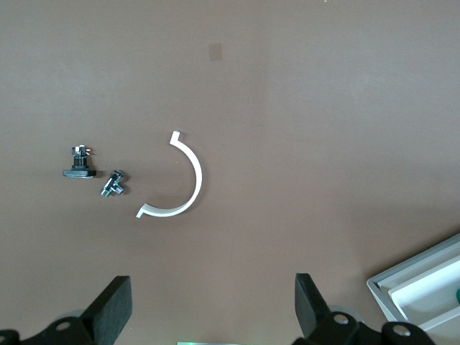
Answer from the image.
left/right distance from the fingertips to the white curved strip @ (198, 178)
Report lengths in mm. Answer in a sentence.
Answer: The TCP must translate sideways to align with the white curved strip @ (198, 178), by 58mm to the left.
quick one: wrist camera frame, up or down for the fingers to point at the white curved strip @ (198, 178)
Answer in a sentence.
Answer: In the gripper's camera frame, the direction toward the white curved strip @ (198, 178) is up.
How far ahead of the fingertips is the white curved strip @ (198, 178), measured along the gripper's pointing direction, in mm? Answer in a sentence.
Answer: Moving straight along its axis, the tool tip reaches the level of the white curved strip @ (198, 178) after 399mm.
